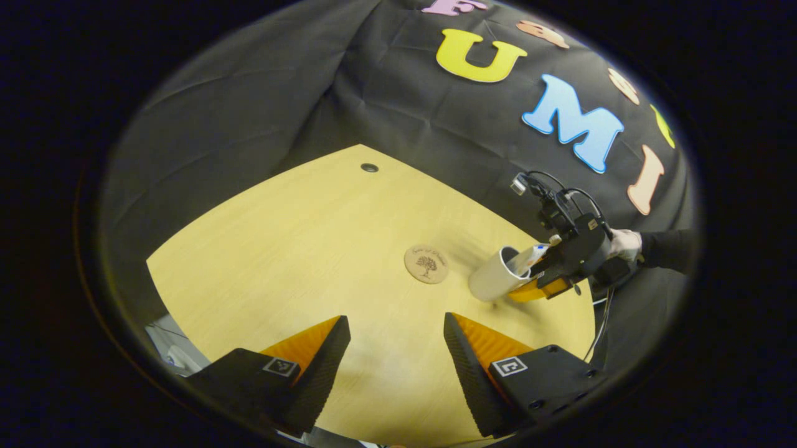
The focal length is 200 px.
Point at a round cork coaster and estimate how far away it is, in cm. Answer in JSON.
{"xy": [426, 264], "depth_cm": 41.2}
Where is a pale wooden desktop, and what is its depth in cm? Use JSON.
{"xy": [299, 249], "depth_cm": 33.9}
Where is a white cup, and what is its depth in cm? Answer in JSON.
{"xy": [495, 281], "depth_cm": 33.3}
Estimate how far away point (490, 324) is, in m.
0.333
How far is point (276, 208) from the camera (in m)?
0.389
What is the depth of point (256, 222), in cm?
33.9
